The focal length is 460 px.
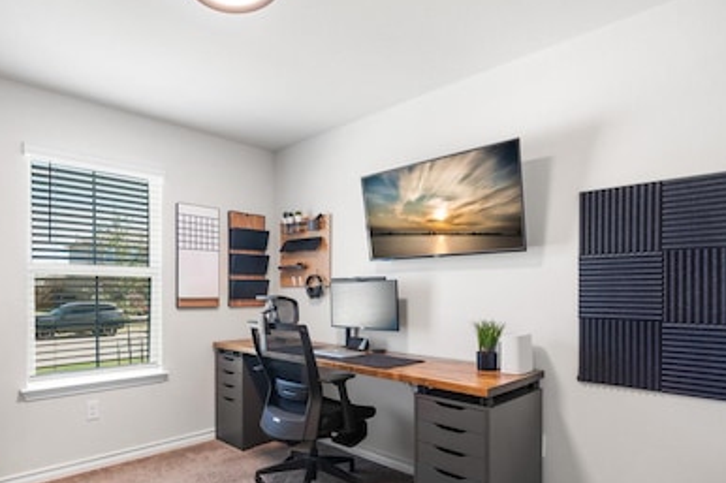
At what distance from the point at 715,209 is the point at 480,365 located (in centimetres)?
119

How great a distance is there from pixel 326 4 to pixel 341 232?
1767 millimetres

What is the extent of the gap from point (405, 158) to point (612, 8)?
1.30 metres

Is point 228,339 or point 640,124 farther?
point 228,339

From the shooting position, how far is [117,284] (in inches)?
122

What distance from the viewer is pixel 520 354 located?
8.34ft

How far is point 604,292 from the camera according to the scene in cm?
252

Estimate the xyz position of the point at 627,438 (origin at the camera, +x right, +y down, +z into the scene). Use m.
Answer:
(1.22, 0.97, 2.42)

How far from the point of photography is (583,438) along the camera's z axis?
8.26ft

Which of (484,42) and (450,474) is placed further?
(484,42)

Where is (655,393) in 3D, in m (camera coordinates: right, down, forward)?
(1.30, 0.73, 2.38)

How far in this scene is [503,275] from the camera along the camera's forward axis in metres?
2.87

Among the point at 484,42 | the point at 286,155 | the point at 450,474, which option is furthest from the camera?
the point at 286,155

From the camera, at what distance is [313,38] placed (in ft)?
8.19

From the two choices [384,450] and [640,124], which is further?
[384,450]

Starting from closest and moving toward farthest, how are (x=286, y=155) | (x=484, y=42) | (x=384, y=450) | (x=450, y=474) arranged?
1. (x=450, y=474)
2. (x=484, y=42)
3. (x=384, y=450)
4. (x=286, y=155)

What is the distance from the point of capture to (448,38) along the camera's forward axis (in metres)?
2.65

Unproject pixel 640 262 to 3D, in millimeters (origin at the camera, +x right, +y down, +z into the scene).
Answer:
(1237, 123, 2445)

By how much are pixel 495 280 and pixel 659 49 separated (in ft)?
4.24

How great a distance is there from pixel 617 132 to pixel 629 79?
244 mm

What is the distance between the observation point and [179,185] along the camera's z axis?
11.4ft

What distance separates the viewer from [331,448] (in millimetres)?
3556

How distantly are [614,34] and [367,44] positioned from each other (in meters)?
1.18
